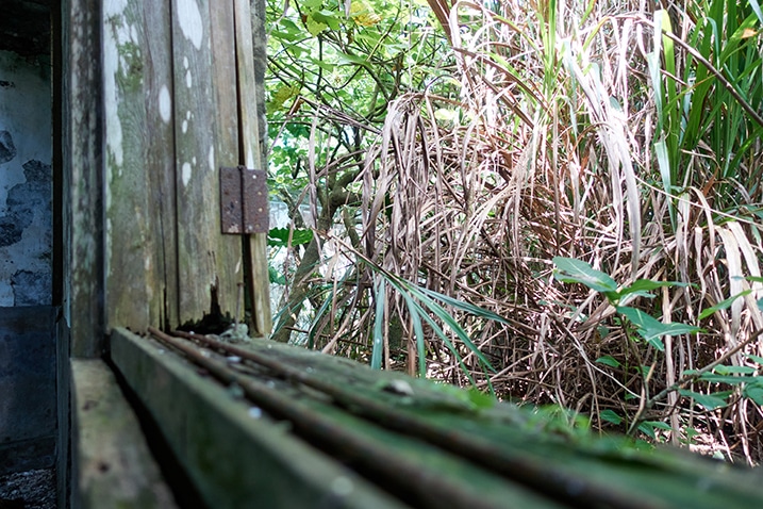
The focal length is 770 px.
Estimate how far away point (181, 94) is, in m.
0.917
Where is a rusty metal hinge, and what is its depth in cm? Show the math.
Location: (244, 200)
Opposite edges: (241, 166), (247, 233)
Size in the image = sqrt((247 - 241)**2 + (233 - 166)**2) = 67 px
Real size ~ 8.3 cm
Distance = focal length * real size / size in the image = 770 * 8.3 / 67 = 95.4 cm
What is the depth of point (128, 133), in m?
0.888
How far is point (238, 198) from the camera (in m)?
0.938
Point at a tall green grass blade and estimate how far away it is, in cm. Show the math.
Location: (379, 325)
Opposite edges: (376, 368), (381, 278)
Size in the image = sqrt((381 - 376)**2 + (368 - 278)**2) = 90 px
Real size ~ 12.6 cm
Distance = focal length * real size / size in the image = 770 * 12.6 / 90 = 107.8 cm
